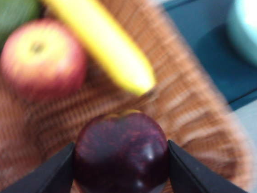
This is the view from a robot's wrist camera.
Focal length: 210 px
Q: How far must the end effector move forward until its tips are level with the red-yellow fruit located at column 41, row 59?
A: Around 0.058 m forward.
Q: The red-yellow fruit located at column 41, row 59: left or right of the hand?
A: Looks like left.
